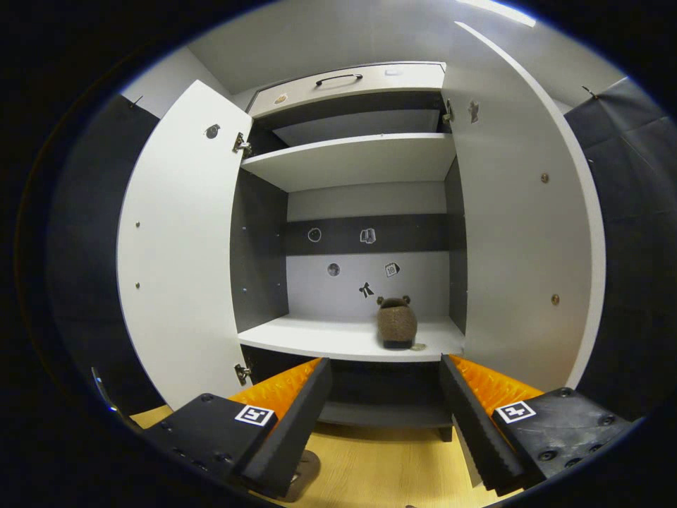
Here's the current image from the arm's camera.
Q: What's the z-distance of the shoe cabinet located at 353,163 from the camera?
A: The shoe cabinet located at 353,163 sits about 50.7 centimeters away.
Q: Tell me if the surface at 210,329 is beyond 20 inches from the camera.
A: no
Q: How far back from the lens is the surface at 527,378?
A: The depth is 11.2 centimeters.
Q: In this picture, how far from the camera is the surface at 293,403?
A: It's roughly 8.7 centimeters from the lens.
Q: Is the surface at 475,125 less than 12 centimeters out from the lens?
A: no
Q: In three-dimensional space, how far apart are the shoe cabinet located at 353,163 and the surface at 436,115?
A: 28.9 centimeters
